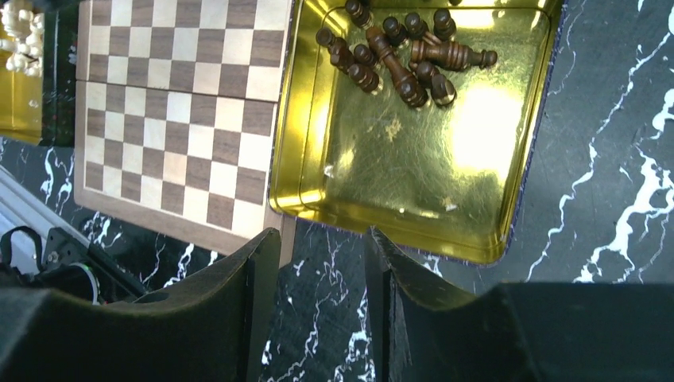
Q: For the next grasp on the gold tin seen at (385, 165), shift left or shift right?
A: right
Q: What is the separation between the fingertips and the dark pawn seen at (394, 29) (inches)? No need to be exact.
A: 7 in
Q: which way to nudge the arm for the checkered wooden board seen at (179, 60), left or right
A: left
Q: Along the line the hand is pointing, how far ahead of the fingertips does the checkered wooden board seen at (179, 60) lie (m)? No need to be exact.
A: 0.23 m
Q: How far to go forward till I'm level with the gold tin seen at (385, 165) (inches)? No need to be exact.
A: 4 in
